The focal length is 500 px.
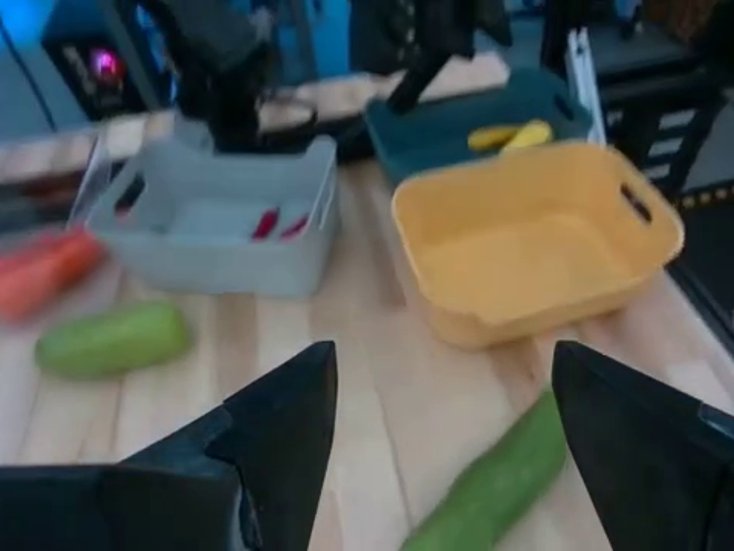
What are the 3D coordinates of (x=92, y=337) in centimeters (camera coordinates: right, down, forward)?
(-21.4, 4.9, 39.9)

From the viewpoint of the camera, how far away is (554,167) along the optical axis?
43.7 cm

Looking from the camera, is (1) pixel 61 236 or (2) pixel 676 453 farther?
(1) pixel 61 236

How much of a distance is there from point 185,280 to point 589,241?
370 mm

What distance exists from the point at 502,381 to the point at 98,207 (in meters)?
0.365

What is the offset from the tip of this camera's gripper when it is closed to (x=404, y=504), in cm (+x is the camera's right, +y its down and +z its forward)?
(0.8, 13.3, 21.9)

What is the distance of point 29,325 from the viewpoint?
46.4 cm

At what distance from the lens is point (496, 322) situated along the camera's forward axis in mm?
353

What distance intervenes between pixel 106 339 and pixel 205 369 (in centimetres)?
7.8

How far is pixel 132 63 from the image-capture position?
5.849 feet

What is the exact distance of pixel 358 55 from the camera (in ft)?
1.272

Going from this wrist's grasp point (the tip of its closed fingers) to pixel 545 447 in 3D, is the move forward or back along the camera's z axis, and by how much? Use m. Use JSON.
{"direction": "forward", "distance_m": 0.194}

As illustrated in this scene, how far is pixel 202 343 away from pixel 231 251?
0.090 m

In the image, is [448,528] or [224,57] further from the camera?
[224,57]

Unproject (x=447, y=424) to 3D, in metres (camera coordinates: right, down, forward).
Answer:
(0.059, 0.110, 0.359)

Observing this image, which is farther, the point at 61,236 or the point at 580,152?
the point at 61,236

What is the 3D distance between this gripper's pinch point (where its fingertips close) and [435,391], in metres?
0.280

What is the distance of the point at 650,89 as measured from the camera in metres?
0.572

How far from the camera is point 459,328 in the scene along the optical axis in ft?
1.186

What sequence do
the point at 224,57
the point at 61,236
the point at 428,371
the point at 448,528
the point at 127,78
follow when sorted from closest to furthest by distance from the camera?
the point at 448,528 < the point at 428,371 < the point at 224,57 < the point at 61,236 < the point at 127,78

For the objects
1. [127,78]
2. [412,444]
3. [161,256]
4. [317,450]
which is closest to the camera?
[317,450]

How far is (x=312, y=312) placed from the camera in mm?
440

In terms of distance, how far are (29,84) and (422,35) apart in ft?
9.524

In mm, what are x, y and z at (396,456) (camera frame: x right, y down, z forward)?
(21, 129, 349)

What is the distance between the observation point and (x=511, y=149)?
1.660 ft

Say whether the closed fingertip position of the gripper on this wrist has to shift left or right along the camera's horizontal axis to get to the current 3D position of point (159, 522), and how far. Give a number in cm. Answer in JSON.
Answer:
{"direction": "left", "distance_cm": 3.5}

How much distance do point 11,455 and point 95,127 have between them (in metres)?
0.446
